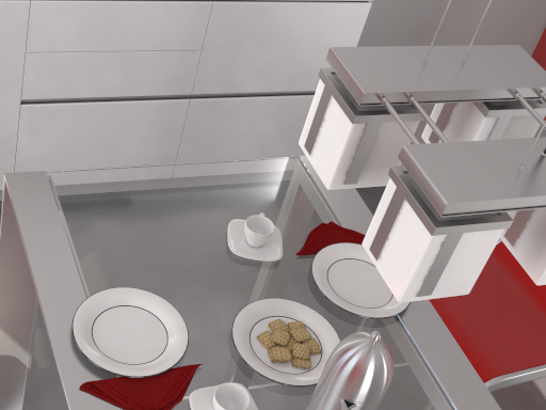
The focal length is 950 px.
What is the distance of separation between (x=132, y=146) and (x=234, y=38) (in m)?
0.53

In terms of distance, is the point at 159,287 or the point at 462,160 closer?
the point at 462,160

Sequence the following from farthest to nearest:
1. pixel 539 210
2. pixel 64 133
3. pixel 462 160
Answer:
pixel 64 133, pixel 539 210, pixel 462 160

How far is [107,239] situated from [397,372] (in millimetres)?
627

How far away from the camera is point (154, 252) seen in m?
1.91

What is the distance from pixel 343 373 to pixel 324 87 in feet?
1.62

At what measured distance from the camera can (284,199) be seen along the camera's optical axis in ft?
7.04

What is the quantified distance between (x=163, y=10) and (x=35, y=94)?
0.50 meters

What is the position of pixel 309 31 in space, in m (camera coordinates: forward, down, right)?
(3.31, -0.60, 0.13)

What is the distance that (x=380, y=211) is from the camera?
114 cm

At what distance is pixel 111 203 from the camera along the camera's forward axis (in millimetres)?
1989

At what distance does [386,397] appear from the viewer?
1777 millimetres

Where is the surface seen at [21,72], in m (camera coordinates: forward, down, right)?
(2.97, -0.43, -0.80)

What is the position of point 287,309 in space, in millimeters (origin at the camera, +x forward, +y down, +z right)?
(1870, 204, 27)

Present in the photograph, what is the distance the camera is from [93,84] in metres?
3.11

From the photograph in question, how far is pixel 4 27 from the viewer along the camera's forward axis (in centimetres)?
283

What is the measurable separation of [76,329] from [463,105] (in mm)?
804

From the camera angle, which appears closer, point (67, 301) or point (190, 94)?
point (67, 301)

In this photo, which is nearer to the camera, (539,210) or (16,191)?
(539,210)

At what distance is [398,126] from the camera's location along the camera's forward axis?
1.21 metres

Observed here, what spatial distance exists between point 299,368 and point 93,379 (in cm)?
39

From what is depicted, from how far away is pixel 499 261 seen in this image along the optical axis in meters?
2.60

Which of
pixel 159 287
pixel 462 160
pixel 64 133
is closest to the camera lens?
pixel 462 160
